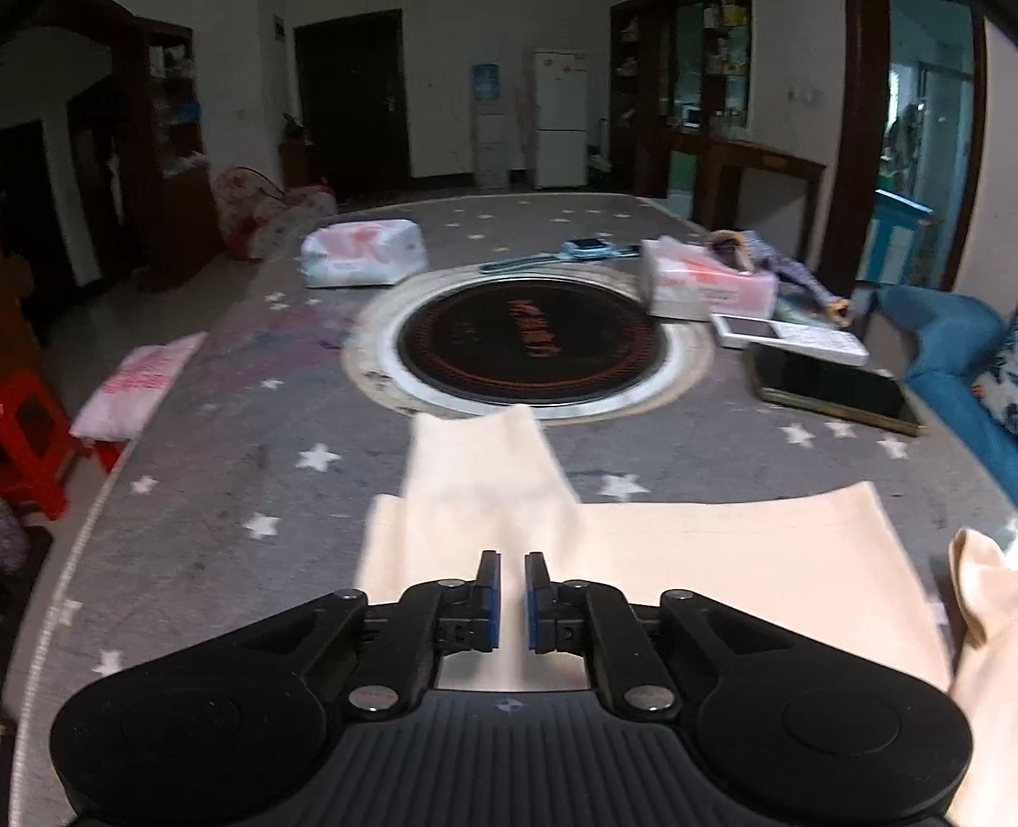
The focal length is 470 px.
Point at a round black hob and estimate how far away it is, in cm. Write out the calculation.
Pixel: (514, 340)
Opposite edges: (397, 340), (665, 340)
Span in the image = 665 - 397 = 268 px
Real span ~ 22.5 cm
Depth = focal length * real span / span in the image = 470 * 22.5 / 268 = 39.5 cm
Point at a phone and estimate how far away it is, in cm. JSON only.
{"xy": [786, 377], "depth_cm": 31.5}
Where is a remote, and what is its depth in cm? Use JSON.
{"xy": [832, 345], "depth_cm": 34.7}
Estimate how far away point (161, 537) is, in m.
0.221
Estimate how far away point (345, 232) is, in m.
0.456
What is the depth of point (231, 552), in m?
0.216
